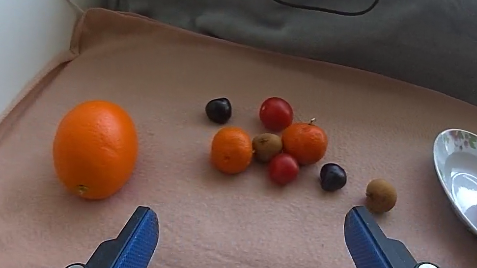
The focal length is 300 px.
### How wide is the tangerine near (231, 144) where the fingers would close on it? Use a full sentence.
The real width of the tangerine near (231, 144) is roughly 3.3 centimeters.

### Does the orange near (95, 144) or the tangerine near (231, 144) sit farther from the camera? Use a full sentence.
Of the orange near (95, 144) and the tangerine near (231, 144), the camera is farther from the tangerine.

